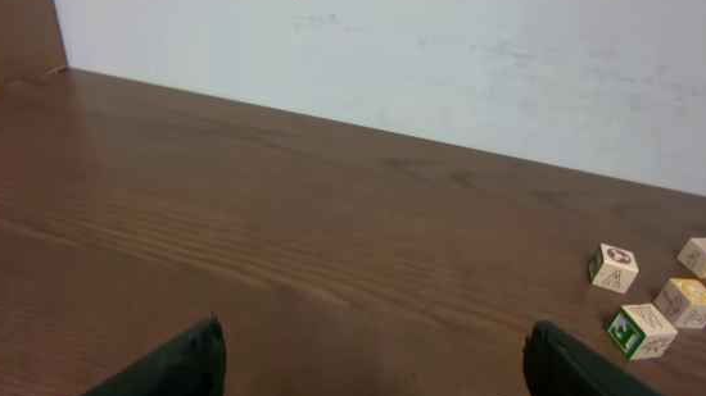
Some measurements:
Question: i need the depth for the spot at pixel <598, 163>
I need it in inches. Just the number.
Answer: 22.3

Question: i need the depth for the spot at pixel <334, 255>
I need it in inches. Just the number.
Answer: 14.6

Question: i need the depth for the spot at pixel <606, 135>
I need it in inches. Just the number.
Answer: 21.5

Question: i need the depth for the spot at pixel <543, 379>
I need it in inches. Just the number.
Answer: 3.4

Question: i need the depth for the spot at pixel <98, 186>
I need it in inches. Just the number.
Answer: 16.3

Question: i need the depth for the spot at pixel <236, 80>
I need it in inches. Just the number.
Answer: 24.5

